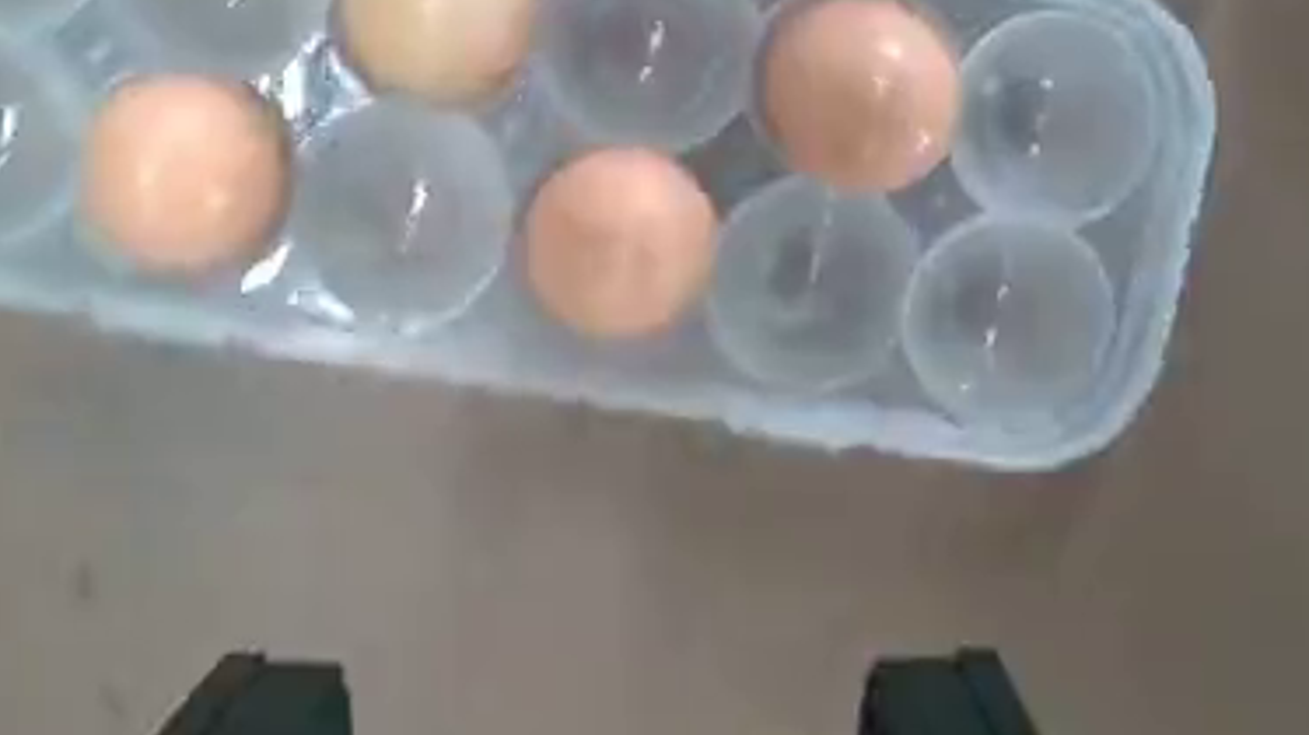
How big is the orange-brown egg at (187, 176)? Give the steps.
Real size ≈ 4.0 cm
Opposite edges: (85, 176), (288, 176)
Size in pixels = 288 − 85 = 203 px
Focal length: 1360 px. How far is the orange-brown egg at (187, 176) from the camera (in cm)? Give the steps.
Depth = focal length × real size ÷ size in pixels = 1360 × 4.0 ÷ 203 = 26.8 cm
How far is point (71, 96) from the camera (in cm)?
29.6
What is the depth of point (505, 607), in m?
0.345
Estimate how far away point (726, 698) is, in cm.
35.4
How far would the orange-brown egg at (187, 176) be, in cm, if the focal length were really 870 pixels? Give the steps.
Depth = focal length × real size ÷ size in pixels = 870 × 4.0 ÷ 203 = 17.1 cm
